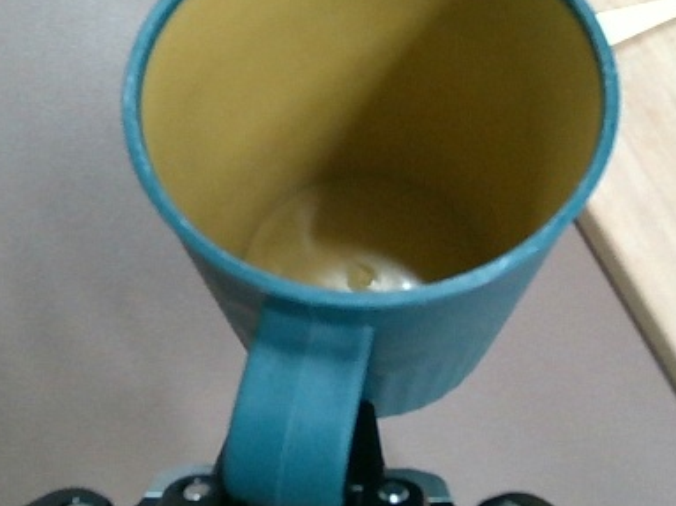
The range from the camera to point (602, 46) is 4.7 in.
Relative to the camera, point (355, 71) sits at a depth of 6.4 in.
The z-distance from the camera to point (85, 319) is 12.0 in.
The distance from the camera to point (83, 4) comes out to 13.5 in.
The difference in camera distance, point (450, 34) minus point (323, 323), is 1.7 in.
Point (503, 305) is at a depth of 4.8 in.
